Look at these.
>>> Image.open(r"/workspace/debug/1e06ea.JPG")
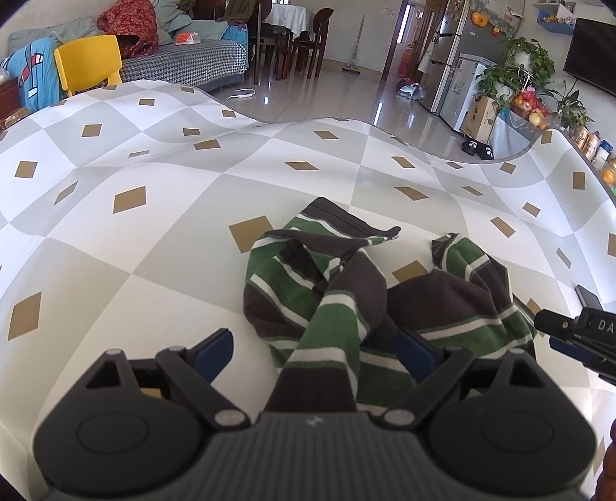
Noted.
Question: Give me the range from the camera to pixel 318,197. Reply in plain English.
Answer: 12.5 inches or so.

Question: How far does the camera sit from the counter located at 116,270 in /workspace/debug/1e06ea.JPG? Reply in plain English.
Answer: Estimated at 8.7 inches.

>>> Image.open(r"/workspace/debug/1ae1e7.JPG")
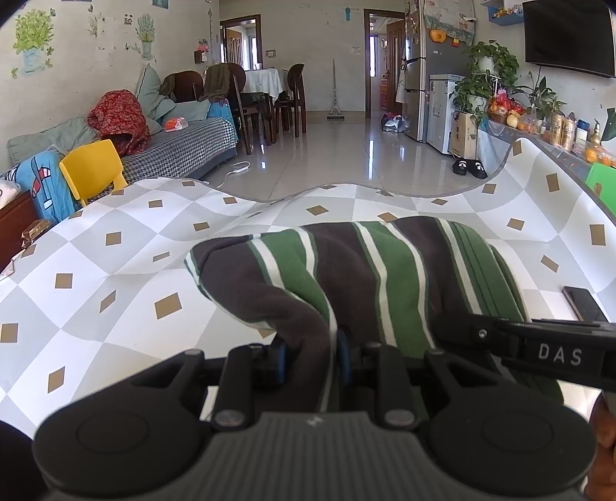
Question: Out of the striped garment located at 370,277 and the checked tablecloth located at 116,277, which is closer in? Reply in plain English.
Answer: Pretty sure it's the striped garment.

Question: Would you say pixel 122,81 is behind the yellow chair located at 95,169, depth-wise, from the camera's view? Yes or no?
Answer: Yes.

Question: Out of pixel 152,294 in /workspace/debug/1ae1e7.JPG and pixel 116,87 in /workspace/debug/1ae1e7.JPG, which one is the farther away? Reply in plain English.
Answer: Pixel 116,87 in /workspace/debug/1ae1e7.JPG sits farther back.

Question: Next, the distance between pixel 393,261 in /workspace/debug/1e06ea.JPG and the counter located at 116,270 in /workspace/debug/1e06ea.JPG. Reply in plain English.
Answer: The distance is about 11.0 inches.

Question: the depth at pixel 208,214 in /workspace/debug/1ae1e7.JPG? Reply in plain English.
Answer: Estimated at 32.5 inches.

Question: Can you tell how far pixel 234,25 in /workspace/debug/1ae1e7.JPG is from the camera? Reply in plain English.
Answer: 125.8 inches or so.

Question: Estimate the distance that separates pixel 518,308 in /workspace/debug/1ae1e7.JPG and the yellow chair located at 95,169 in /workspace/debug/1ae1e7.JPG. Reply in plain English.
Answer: The distance is about 44.0 inches.

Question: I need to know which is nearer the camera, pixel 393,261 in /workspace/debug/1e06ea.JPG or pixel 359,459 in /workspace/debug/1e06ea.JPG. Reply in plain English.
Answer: Pixel 359,459 in /workspace/debug/1e06ea.JPG, it seems.

